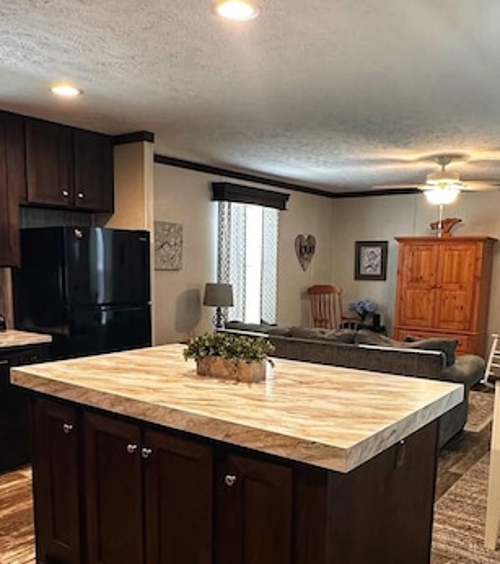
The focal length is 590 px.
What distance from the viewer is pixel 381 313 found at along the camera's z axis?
8416mm

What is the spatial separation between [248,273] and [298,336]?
2.59 metres

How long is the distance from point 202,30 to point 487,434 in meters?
3.98

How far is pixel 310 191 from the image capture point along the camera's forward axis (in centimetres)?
827

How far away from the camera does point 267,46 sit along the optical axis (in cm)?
296

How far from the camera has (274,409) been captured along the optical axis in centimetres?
200

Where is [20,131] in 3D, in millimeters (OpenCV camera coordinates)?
(-1619, -1029, 4402)

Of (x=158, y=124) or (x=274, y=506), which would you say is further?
(x=158, y=124)

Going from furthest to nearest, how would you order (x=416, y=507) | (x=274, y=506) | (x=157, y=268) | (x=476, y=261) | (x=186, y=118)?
1. (x=476, y=261)
2. (x=157, y=268)
3. (x=186, y=118)
4. (x=416, y=507)
5. (x=274, y=506)

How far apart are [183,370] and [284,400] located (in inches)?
27.1

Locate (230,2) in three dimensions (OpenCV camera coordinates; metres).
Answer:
(-0.07, -1.06, 2.48)

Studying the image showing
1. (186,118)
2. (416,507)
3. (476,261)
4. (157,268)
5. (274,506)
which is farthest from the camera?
(476,261)

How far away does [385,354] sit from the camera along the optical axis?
4.27 metres

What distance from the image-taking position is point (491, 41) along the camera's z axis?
2.82 m

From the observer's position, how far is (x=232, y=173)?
6.83 metres

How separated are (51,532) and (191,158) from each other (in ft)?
14.0

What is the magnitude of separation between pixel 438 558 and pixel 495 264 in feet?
17.2

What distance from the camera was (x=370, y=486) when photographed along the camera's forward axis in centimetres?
191

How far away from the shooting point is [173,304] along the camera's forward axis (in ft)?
20.2

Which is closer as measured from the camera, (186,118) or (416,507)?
(416,507)

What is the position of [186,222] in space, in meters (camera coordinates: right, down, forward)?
(-0.66, -0.58, 6.33)

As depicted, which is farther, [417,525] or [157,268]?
[157,268]

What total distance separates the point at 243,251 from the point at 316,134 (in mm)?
2493
